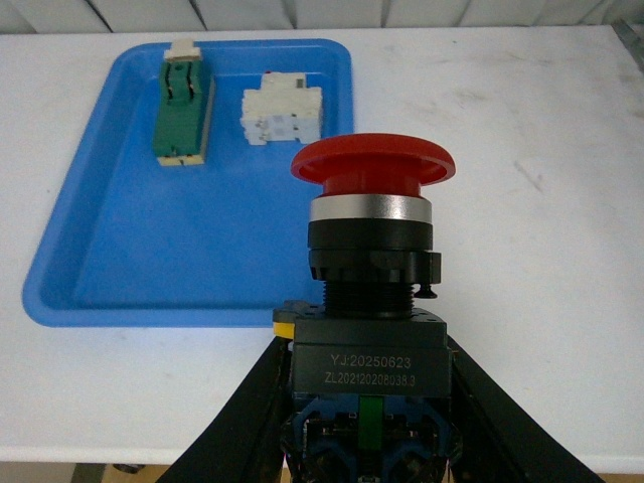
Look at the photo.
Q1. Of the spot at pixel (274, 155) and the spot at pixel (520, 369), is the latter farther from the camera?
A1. Nope

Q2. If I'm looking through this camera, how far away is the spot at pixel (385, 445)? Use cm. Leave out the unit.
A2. 7.5

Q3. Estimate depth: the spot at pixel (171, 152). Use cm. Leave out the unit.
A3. 38.9

